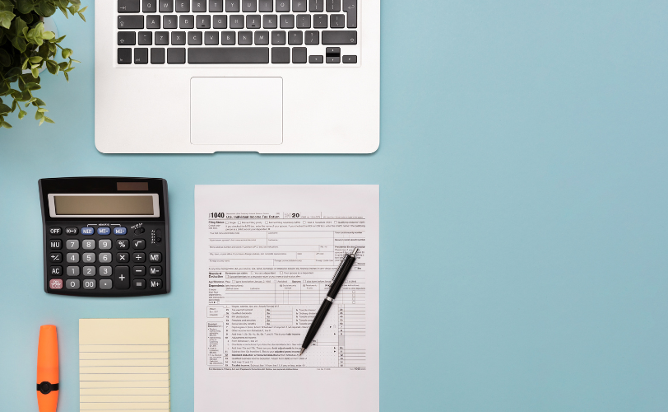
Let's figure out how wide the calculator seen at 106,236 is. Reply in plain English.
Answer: It's about 14 centimetres across.
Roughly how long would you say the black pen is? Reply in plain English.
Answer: 14 centimetres, roughly.
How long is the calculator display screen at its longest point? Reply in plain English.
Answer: I make the calculator display screen about 12 centimetres.
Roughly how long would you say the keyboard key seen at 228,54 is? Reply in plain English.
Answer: I'd guess 9 centimetres.
